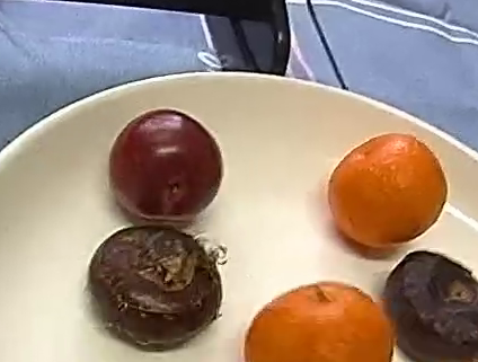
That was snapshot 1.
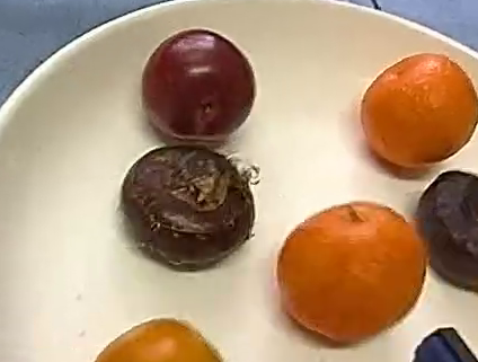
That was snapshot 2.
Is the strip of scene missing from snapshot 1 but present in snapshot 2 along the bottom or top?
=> bottom
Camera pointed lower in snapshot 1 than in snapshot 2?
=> no
